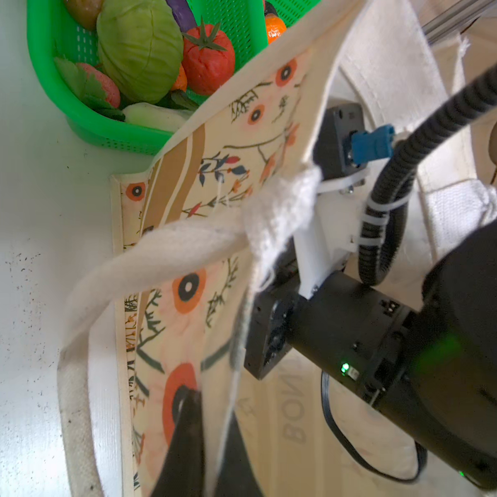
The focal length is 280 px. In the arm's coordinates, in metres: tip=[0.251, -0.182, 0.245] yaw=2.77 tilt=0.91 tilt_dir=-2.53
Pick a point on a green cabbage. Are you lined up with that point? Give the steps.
Green cabbage: pixel (140, 42)
Spot straight below the gripper: (67, 354)
Gap right in the picture ≈ 0.014 m
Gap up in the picture ≈ 0.275 m
Picture right, in the arm's axes = (cos(yaw), sin(yaw)) = (cos(2.77), sin(2.77)) = (-0.932, 0.363)
Picture up, in the arm's axes = (-sin(yaw), cos(yaw)) = (-0.363, -0.932)
Move = gap right · picture right + gap up · picture up = 0.014 · (-0.932, 0.363) + 0.275 · (-0.363, -0.932) = (-0.113, -0.251) m
Target = tip + move = (0.251, -0.182) + (-0.113, -0.251) = (0.138, -0.433) m
Distance to move = √((-0.113)² + (-0.251)²) = 0.275 m
Lined up (within 0.02 m)? 0.275 ≥ 0.02, so no
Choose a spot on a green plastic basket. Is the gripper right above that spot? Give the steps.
Green plastic basket: pixel (74, 47)
Spot straight below the gripper: (67, 354)
Gap right in the picture ≈ -0.033 m (measured in the arm's xy plane; from this camera angle, the point appears right of the landing spot)
Gap up in the picture ≈ 0.316 m
Picture right, in the arm's axes = (cos(yaw), sin(yaw)) = (cos(2.77), sin(2.77)) = (-0.932, 0.363)
Picture up, in the arm's axes = (-sin(yaw), cos(yaw)) = (-0.363, -0.932)
Move = gap right · picture right + gap up · picture up = -0.033 · (-0.932, 0.363) + 0.316 · (-0.363, -0.932) = (-0.084, -0.306) m
Target = tip + move = (0.251, -0.182) + (-0.084, -0.306) = (0.167, -0.488) m
Distance to move = √((-0.084)² + (-0.306)²) = 0.317 m
Lined up (within 0.02 m)? 0.317 ≥ 0.02, so no
